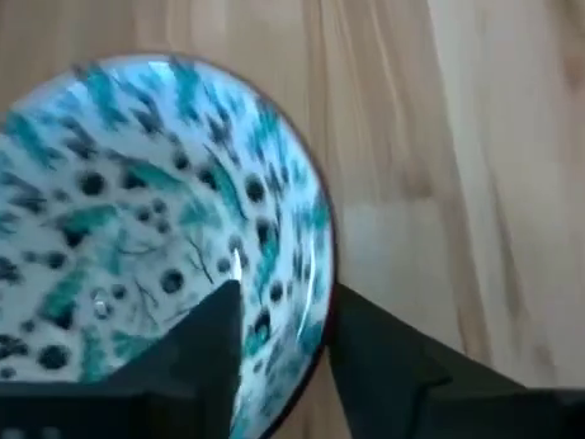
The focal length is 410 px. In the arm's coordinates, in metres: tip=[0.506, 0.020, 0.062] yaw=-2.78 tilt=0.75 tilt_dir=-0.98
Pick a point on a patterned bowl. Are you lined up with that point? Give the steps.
Patterned bowl: at (118, 236)
Spot straight below the gripper: (290, 303)
Gap right in the image ≈ -0.057 m
Gap up in the image ≈ 0.027 m
Image right, in the arm's axes = (cos(yaw), sin(yaw)) = (cos(-2.78), sin(-2.78)) = (-0.935, -0.354)
Image up, in the arm's axes = (-sin(yaw), cos(yaw)) = (0.354, -0.935)
Move = gap right × image right + gap up × image up = -0.057 × (-0.935, -0.354) + 0.027 × (0.354, -0.935) = (0.063, -0.005) m
New position = tip + move = (0.506, 0.020) + (0.063, -0.005) = (0.569, 0.015) m
Length of the move = √(0.063² + (-0.005)²) = 0.063 m
Lined up (within 0.02 m)? 0.063 ≥ 0.02, so no
